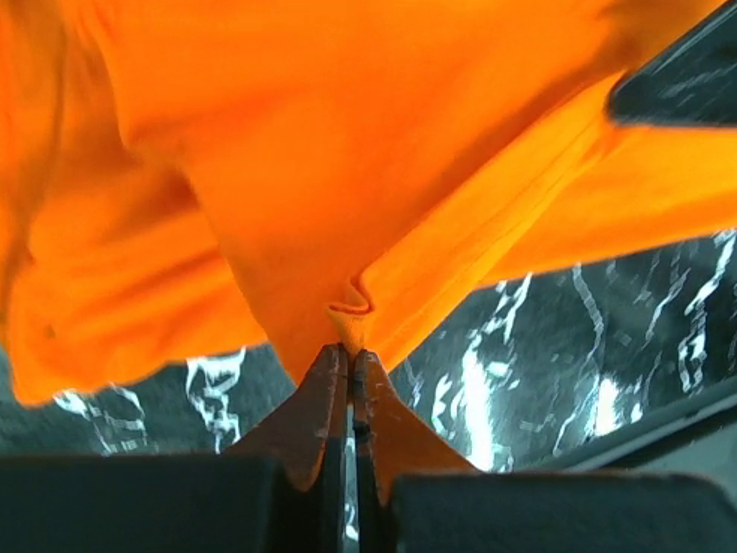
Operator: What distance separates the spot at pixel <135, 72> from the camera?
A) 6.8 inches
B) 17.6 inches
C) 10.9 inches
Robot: A
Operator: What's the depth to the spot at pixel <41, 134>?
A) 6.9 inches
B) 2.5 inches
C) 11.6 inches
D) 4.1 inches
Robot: A
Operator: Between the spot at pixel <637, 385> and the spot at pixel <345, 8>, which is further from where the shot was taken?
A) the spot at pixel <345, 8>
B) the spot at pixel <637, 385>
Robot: B
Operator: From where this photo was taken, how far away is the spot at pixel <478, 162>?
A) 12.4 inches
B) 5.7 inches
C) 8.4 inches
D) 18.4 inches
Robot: C
